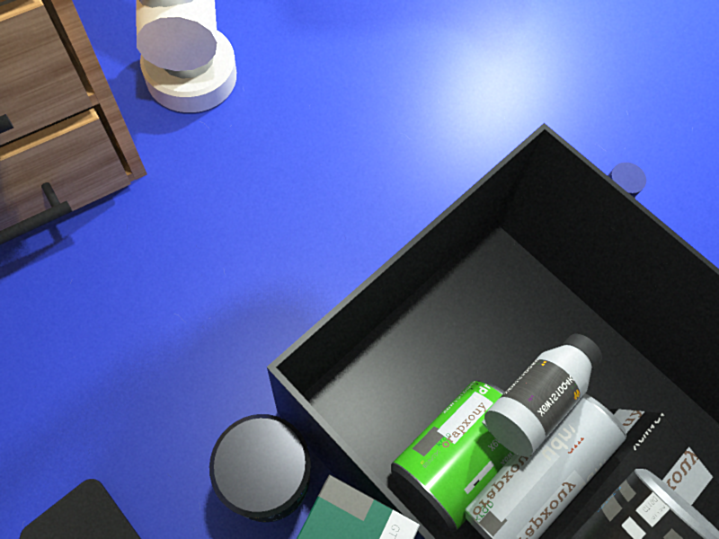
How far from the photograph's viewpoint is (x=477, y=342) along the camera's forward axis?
648mm

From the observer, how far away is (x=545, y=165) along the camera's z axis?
1.892 ft

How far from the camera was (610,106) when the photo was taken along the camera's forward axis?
772 mm

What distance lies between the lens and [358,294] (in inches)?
18.93

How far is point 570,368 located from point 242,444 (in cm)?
24.8

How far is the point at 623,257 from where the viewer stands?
57.9 cm

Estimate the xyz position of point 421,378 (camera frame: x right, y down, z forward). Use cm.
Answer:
(5.8, 10.3, 63.1)

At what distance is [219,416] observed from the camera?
0.607m

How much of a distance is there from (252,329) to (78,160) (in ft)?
0.721

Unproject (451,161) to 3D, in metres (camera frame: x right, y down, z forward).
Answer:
(0.100, -0.118, 0.728)

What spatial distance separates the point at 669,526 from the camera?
1.361ft

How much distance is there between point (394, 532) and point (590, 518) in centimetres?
15.9

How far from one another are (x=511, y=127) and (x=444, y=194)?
120mm

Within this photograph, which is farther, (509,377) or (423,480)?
(509,377)

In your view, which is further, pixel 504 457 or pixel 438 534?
pixel 438 534

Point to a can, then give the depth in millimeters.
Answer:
[261,468], 487 millimeters

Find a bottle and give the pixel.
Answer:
(543, 395)

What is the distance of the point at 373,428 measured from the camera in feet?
2.001
